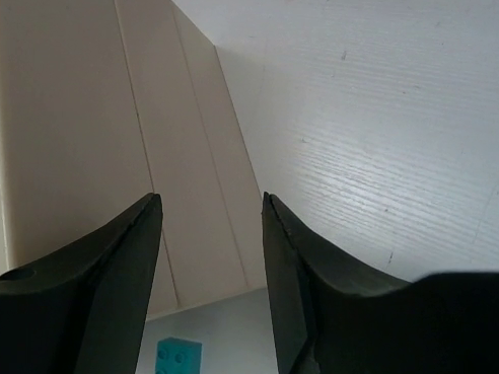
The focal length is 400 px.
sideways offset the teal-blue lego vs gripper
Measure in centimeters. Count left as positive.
3.4
